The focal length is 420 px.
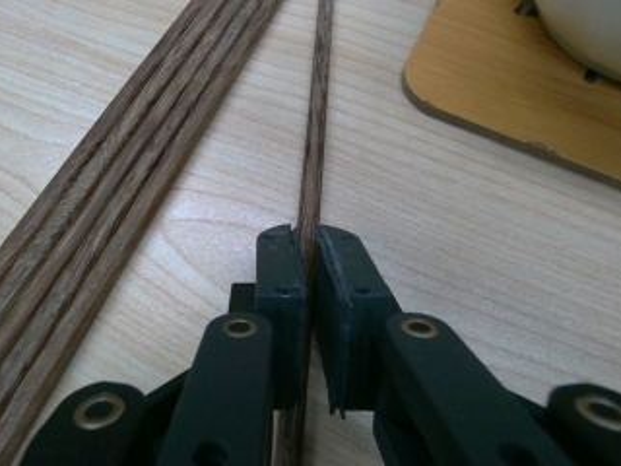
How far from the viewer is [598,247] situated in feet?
0.404

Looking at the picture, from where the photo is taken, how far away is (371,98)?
0.135 m

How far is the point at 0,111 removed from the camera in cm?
12.6

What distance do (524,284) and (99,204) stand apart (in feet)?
0.388

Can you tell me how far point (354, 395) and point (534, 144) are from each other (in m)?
0.094

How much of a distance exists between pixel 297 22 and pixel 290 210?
7.0 cm

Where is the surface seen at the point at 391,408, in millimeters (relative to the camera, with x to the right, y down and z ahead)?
(13, 30, 73)

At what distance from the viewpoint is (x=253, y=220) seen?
120mm

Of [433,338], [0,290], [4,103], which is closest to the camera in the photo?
[433,338]

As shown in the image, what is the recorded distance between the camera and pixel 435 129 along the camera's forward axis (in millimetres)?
133

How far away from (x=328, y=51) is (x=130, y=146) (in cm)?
7.1

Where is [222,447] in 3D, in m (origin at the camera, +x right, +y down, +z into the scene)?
(-0.010, 0.024, 0.047)

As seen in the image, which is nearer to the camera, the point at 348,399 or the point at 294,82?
the point at 348,399

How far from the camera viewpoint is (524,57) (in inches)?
5.50

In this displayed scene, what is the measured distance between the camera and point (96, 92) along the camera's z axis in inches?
5.12

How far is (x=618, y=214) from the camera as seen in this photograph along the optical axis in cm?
12.7

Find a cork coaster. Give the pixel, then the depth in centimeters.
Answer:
[536, 107], 13.4 centimeters

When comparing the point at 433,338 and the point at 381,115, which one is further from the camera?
the point at 381,115
